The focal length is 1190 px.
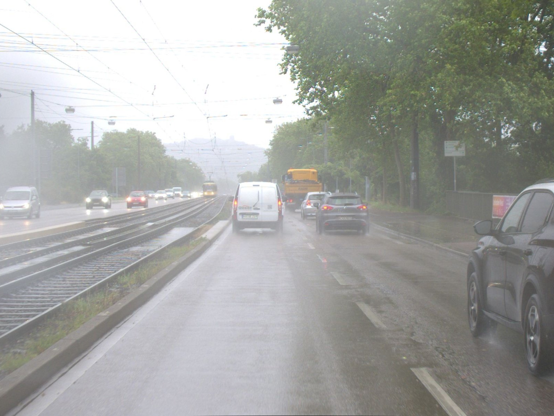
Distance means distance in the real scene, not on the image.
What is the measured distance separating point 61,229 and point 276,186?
9.00 m

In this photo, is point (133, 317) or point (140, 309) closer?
point (133, 317)

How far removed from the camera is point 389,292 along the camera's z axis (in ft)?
57.4

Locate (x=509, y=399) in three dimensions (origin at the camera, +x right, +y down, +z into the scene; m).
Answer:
(1.65, 1.35, 8.41)

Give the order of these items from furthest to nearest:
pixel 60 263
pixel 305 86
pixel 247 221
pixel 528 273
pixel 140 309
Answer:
pixel 305 86 > pixel 247 221 > pixel 60 263 > pixel 140 309 > pixel 528 273

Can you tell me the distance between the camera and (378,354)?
1071 cm

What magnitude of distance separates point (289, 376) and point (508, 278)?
81.2 inches

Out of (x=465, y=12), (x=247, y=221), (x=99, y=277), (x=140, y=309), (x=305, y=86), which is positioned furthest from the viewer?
(x=305, y=86)

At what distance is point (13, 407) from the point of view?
8020 mm

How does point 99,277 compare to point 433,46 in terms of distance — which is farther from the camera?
point 433,46

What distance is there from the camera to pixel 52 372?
30.3 ft

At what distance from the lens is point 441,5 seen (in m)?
50.7

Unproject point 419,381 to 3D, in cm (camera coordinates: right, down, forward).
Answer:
(111, 134, 923)

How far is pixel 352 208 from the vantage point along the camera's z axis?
39441 millimetres

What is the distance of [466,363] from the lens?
10.3 m

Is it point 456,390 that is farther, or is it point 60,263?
point 60,263

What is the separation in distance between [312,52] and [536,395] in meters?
53.0

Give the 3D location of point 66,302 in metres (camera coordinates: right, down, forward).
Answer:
(-3.17, 1.42, 17.95)

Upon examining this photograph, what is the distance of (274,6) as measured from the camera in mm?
54304

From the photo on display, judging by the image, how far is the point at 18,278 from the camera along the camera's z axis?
22.0m

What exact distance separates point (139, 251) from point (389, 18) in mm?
35407

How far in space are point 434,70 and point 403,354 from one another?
139 ft

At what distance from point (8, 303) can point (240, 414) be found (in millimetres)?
10560
